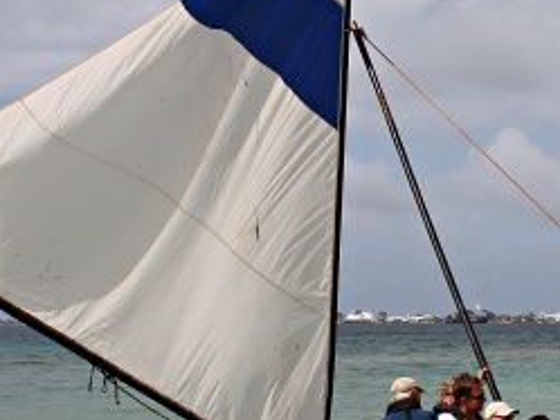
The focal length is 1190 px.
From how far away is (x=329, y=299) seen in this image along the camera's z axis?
35.8ft

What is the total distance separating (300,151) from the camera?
1086cm

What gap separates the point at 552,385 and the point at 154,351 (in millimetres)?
35915

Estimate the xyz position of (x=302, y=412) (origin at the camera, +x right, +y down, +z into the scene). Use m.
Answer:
(0.20, 1.86, 10.94)

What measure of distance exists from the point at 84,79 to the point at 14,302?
191 centimetres

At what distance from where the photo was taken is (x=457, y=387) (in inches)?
416

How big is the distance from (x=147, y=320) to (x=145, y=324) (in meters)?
0.04

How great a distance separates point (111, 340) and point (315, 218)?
2148 mm

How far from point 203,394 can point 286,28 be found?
10.9 feet

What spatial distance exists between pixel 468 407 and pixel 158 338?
109 inches

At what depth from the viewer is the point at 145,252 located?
10.2 metres

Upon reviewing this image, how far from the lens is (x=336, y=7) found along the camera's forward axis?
1117cm

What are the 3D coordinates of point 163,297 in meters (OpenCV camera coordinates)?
(-0.97, 0.74, 10.21)

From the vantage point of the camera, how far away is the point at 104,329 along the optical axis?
392 inches

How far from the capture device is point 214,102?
10549 millimetres

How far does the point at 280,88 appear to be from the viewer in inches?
426

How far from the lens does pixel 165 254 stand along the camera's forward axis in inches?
404

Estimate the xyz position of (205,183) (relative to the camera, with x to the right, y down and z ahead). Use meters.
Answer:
(-0.63, -0.22, 10.44)
